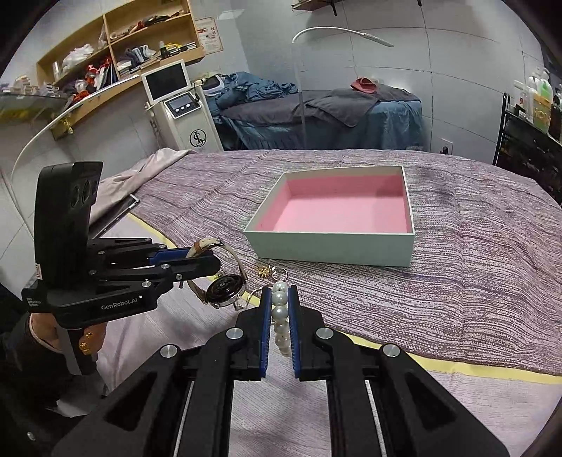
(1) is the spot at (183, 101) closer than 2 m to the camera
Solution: yep
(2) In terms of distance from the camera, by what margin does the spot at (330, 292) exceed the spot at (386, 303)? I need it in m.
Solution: approximately 0.032 m
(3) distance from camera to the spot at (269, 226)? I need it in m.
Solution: approximately 0.320 m
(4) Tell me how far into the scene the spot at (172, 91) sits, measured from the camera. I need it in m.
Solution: approximately 1.214 m
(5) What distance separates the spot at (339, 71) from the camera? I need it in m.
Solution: approximately 1.256 m
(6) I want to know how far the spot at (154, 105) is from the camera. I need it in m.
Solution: approximately 1.115 m
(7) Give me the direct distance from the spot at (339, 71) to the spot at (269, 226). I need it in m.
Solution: approximately 1.642 m
